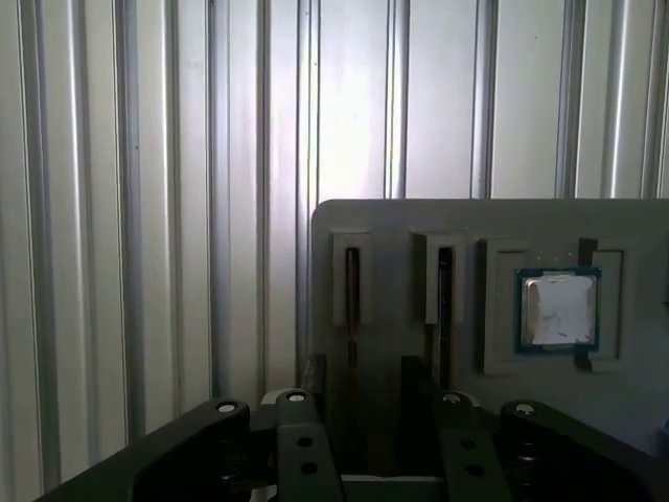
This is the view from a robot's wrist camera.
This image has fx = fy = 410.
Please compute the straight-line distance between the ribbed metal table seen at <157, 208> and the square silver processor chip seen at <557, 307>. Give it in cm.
17.8 centimeters
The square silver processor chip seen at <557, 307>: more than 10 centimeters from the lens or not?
yes
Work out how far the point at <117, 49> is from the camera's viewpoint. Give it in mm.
179 millimeters
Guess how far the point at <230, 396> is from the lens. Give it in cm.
19.2 centimeters
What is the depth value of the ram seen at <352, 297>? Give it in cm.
16.2 centimeters
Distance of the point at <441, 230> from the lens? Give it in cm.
17.8 centimeters
